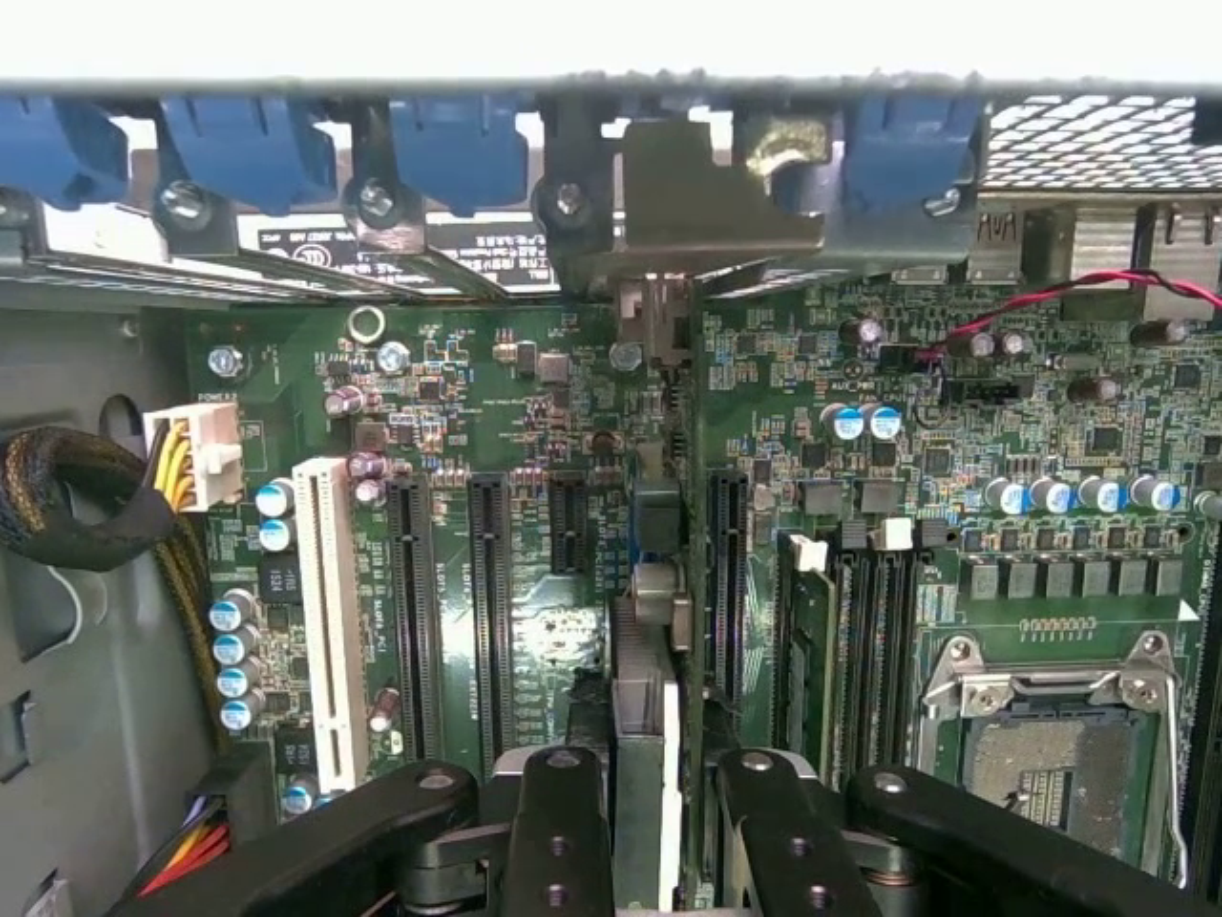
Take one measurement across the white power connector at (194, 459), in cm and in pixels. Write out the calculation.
True span ≈ 2.4 cm
Endpoints: (189, 406), (200, 510)
Span in pixels = √((200 − 189)² + (510 − 406)²) = 105 px
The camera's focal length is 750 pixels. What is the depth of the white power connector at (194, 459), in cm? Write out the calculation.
Distance = focal length × true span ÷ span in pixels = 750 × 2.4 ÷ 105 = 17.1 cm
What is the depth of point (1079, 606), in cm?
20.9
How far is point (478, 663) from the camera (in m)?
0.20
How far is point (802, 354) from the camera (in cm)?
19.4
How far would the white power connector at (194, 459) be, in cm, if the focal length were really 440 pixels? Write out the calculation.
Distance = focal length × true span ÷ span in pixels = 440 × 2.4 ÷ 105 = 10.1 cm
